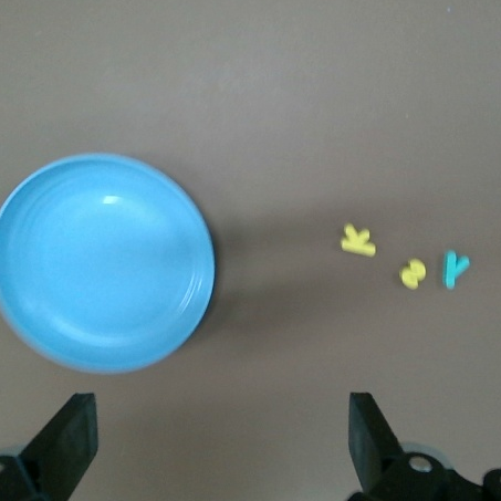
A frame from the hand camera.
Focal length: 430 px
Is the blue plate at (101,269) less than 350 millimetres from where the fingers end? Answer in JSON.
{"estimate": true}
